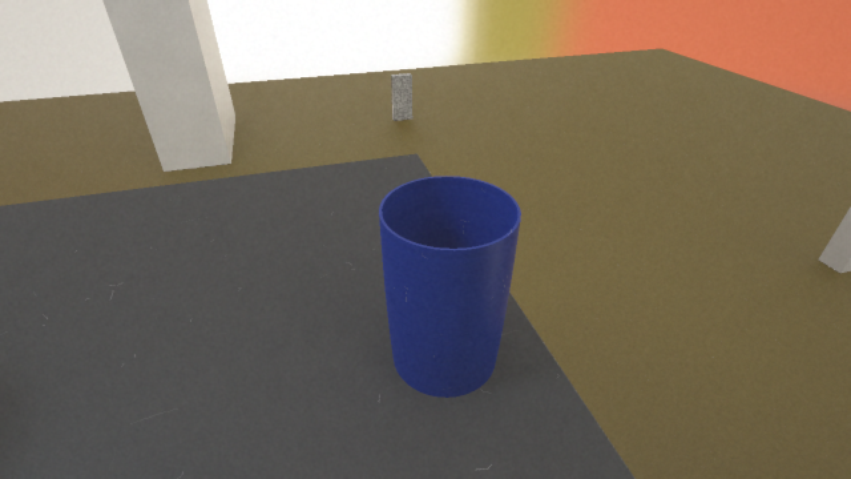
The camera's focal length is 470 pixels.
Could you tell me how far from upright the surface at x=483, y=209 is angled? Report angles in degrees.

Approximately 0 deg

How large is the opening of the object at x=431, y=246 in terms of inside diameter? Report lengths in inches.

Approximately 4 inches

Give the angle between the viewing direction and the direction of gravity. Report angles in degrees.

Approximately 55 deg

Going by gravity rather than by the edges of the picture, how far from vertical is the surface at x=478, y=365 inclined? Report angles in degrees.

Approximately 3 deg

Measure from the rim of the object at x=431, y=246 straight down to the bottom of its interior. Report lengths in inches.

Approximately 6 inches

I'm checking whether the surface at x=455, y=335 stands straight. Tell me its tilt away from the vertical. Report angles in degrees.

Approximately 2 deg

